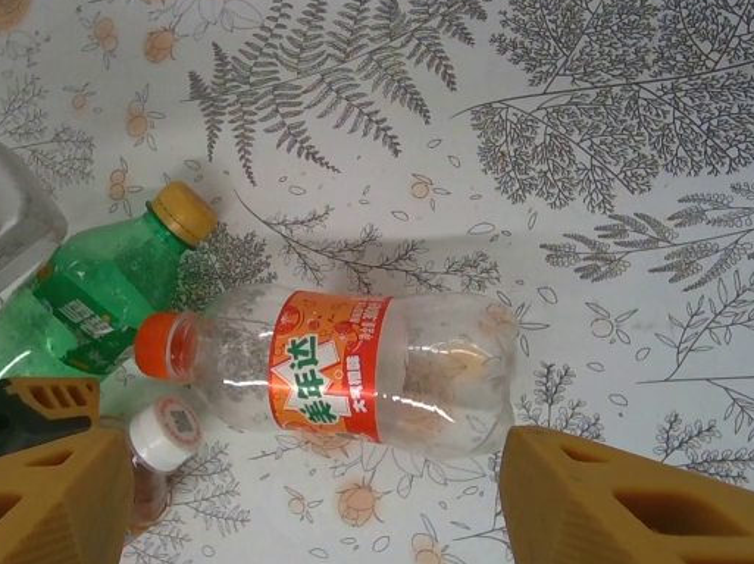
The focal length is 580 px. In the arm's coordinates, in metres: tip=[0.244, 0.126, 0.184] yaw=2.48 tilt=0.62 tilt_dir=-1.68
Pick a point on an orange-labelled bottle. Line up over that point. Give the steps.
Orange-labelled bottle: pixel (341, 372)
Going straight down, the gripper lands at: (437, 356)
Error right in the image ≈ -0.032 m
Error up in the image ≈ -0.005 m
Image right, in the arm's axes = (cos(yaw), sin(yaw)) = (cos(2.48), sin(2.48)) = (-0.789, 0.614)
Image up, in the arm's axes = (-sin(yaw), cos(yaw)) = (-0.614, -0.789)
Move = error right × image right + error up × image up = -0.032 × (-0.789, 0.614) + (-0.005) × (-0.614, -0.789) = (0.028, -0.016) m
New position = tip + move = (0.244, 0.126) + (0.028, -0.016) = (0.272, 0.110) m
Distance to move = √(0.028² + (-0.016)²) = 0.032 m
Lined up before moving (within 0.02 m)? 0.032 ≥ 0.02, so no
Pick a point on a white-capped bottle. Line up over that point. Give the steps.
White-capped bottle: pixel (162, 432)
Going straight down, the gripper lands at: (437, 356)
Error right in the image ≈ -0.120 m
Error up in the image ≈ -0.038 m
Image right, in the arm's axes = (cos(yaw), sin(yaw)) = (cos(2.48), sin(2.48)) = (-0.789, 0.614)
Image up, in the arm's axes = (-sin(yaw), cos(yaw)) = (-0.614, -0.789)
Move = error right × image right + error up × image up = -0.120 × (-0.789, 0.614) + (-0.038) × (-0.614, -0.789) = (0.118, -0.044) m
New position = tip + move = (0.244, 0.126) + (0.118, -0.044) = (0.362, 0.082) m
Distance to move = √(0.118² + (-0.044)²) = 0.126 m
Lined up before moving (within 0.02 m)? 0.126 ≥ 0.02, so no
